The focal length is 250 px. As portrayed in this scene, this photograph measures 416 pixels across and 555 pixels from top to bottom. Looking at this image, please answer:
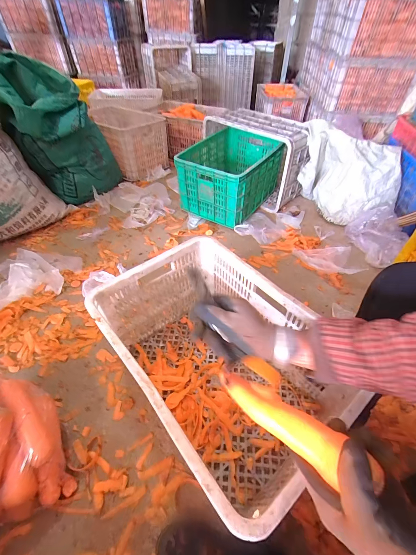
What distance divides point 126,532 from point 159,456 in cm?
13.4

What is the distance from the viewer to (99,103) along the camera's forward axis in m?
1.837

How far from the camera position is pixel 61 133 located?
1094mm

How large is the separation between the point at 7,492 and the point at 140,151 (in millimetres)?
1547

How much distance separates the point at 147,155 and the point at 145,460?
153.5 centimetres

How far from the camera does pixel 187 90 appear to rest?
2190mm

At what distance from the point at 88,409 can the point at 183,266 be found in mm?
450

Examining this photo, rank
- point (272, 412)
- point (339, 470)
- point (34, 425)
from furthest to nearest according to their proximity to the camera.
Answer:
point (34, 425) → point (272, 412) → point (339, 470)

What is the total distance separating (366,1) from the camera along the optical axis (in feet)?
4.360

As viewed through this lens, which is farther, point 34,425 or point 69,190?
point 69,190

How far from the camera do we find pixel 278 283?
3.162ft

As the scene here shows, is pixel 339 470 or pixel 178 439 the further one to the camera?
pixel 178 439

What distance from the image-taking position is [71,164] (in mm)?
1219

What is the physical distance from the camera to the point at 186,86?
2127 millimetres

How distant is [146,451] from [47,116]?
4.137 feet

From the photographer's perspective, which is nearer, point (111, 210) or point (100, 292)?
point (100, 292)

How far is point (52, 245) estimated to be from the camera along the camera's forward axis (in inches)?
43.74

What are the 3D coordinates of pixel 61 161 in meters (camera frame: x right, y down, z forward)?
(-0.669, -0.529, 1.196)

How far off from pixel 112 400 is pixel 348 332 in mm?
606

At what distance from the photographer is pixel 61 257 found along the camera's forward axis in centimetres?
100.0

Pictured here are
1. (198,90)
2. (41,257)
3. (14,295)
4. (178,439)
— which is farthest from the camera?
(198,90)

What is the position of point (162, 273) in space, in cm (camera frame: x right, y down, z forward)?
(-11.9, -0.9, 67.1)

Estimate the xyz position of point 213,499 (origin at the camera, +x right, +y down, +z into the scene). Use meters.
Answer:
(0.008, 0.288, 0.311)
